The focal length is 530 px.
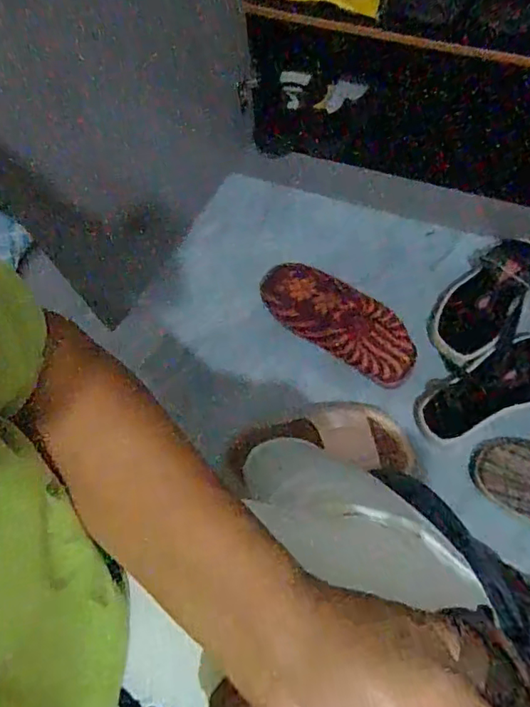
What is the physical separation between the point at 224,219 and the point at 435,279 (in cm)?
34.2

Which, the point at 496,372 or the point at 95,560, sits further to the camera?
the point at 496,372

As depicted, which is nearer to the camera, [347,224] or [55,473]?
[55,473]

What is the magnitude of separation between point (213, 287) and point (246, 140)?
0.24 metres

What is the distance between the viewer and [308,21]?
25.06 inches

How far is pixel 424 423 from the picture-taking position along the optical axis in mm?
733

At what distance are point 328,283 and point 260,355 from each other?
14.5 centimetres

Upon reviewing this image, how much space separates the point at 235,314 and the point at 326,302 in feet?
0.52

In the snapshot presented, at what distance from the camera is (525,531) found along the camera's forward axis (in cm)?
68.5

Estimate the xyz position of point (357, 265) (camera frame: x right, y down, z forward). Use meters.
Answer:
(0.143, -0.145, 0.822)

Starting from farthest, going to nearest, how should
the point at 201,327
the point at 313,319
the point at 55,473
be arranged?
1. the point at 201,327
2. the point at 313,319
3. the point at 55,473

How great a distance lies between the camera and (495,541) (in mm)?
685

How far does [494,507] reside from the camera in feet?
2.27

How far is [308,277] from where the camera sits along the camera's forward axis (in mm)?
754

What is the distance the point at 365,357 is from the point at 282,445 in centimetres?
18.0

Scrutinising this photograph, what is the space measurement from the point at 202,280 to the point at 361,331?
26.4 centimetres

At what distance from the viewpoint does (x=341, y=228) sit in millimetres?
842

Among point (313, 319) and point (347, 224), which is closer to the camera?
point (313, 319)

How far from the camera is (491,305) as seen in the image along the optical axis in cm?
78.3

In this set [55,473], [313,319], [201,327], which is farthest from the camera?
[201,327]

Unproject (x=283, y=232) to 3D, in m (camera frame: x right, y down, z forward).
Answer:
(0.029, -0.202, 0.837)

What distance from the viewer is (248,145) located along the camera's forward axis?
0.79 meters

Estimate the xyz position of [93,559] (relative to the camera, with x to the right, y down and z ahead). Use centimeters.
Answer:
(-9.1, 10.3, 30.2)
